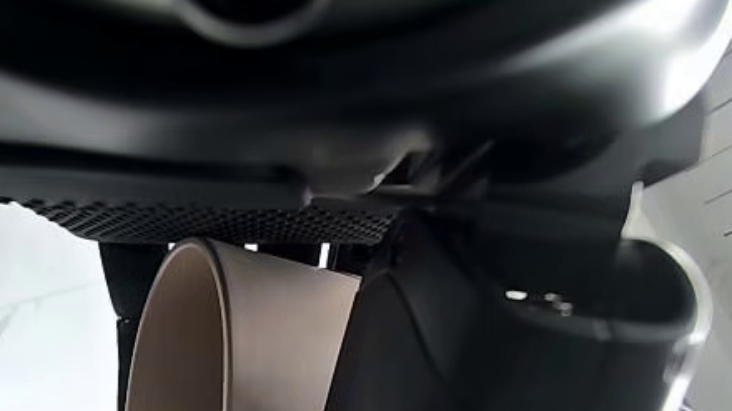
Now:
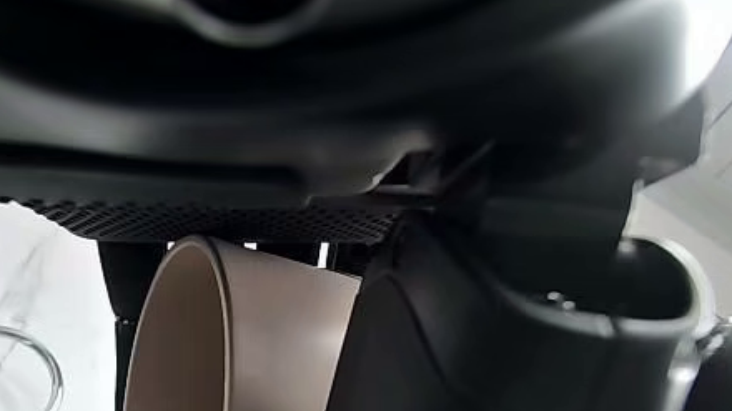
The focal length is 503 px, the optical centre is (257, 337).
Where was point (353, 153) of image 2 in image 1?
on the gripper
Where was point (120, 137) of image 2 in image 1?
on the gripper
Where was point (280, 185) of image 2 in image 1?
on the gripper
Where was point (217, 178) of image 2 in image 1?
on the gripper
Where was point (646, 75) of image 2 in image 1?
on the gripper
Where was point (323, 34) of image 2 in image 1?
on the gripper
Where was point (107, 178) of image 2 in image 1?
on the gripper
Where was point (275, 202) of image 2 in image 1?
on the gripper
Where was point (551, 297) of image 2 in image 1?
on the gripper
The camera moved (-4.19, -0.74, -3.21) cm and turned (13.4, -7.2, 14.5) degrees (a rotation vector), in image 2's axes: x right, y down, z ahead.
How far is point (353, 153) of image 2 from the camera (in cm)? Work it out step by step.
Match in image 1: it moves with the camera, so can't triangulate
Depth ~ 5.7 cm
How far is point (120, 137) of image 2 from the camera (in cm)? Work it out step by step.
Match in image 1: it moves with the camera, so can't triangulate
Depth ~ 5.5 cm
